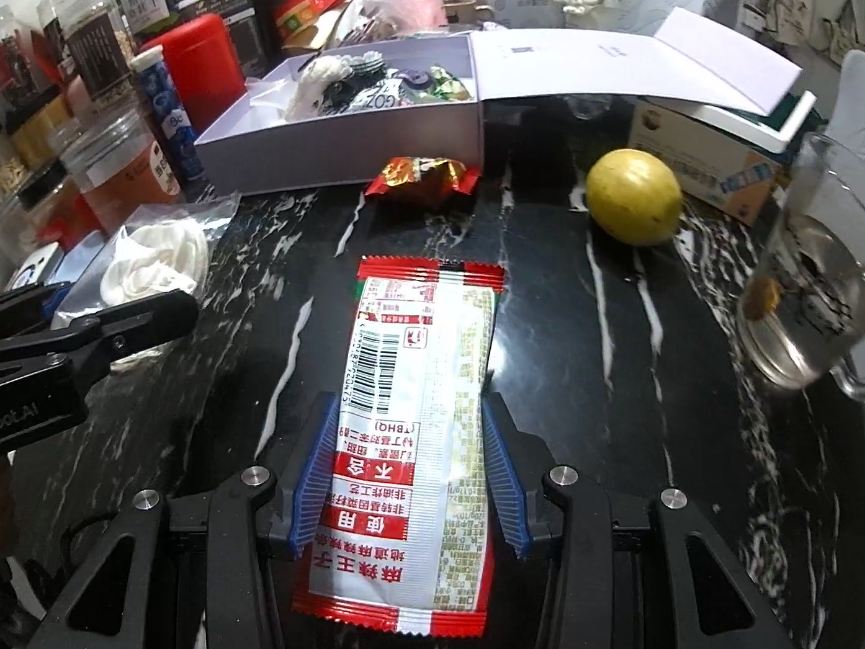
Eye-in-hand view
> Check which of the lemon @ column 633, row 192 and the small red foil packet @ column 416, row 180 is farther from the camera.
the small red foil packet
